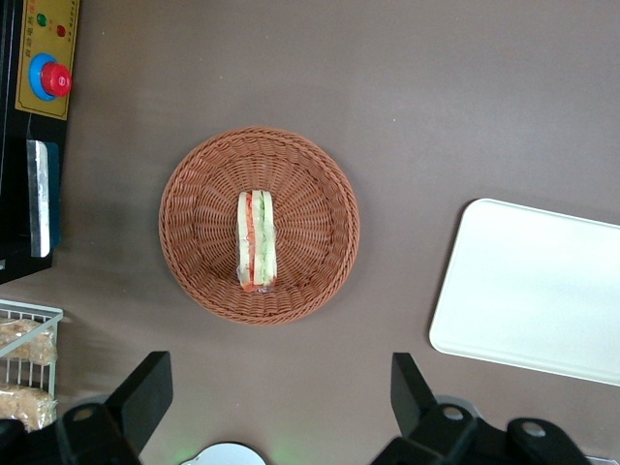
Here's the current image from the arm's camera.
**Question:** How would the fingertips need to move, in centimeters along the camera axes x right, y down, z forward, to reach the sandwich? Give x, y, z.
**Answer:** -6.2, -0.7, 33.8

